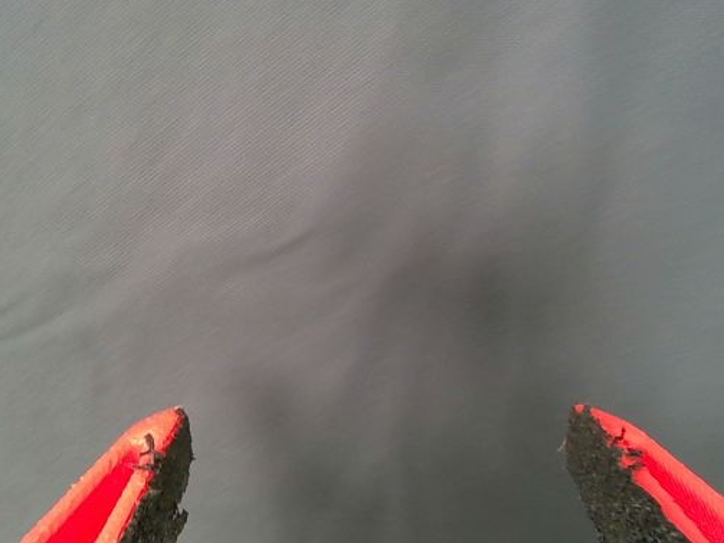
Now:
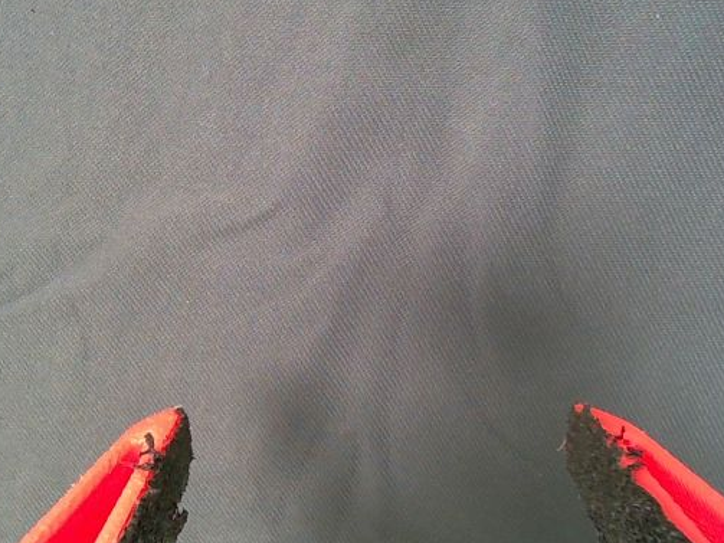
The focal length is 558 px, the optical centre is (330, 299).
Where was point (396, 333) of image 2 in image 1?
[430, 364]
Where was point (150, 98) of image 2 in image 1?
[170, 119]
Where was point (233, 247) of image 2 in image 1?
[260, 276]
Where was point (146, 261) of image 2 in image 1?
[166, 292]
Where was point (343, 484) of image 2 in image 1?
[371, 515]
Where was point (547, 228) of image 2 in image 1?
[588, 256]
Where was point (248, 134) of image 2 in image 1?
[277, 158]
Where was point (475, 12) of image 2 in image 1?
[521, 30]
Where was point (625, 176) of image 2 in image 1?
[669, 203]
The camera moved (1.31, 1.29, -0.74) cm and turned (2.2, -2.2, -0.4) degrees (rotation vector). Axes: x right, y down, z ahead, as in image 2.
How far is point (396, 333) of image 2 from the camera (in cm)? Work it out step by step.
Match in image 1: (430, 364)
Lens distortion: small
Corrected for the turn = (430, 364) rotated by (-2.2, 2.2, 0.4) degrees = (452, 387)
Parallax in x = 452 - 396 = 56 px
Pixels from centre = 452 - 330 = 122 px
Depth = (focal length * move right - pixels from centre * move ahead) / parallax = (558 * 1.31 - 122 * (-0.74)) / 56 = (730.98 - (-90.28)) / 56 = 821.26 / 56 = 14.7 cm
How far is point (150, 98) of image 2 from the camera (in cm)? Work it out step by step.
Match in image 1: (170, 119)
Lens distortion: small
Corrected for the turn = (170, 119) rotated by (-2.2, 2.2, 0.4) degrees = (196, 143)
Parallax in x = 196 - 150 = 46 px
Pixels from centre = 196 - 330 = -134 px
Depth = (focal length * move right - pixels from centre * move ahead) / parallax = (558 * 1.31 - (-134) * (-0.74)) / 46 = (730.98 - 99.16) / 46 = 631.82 / 46 = 13.7 cm
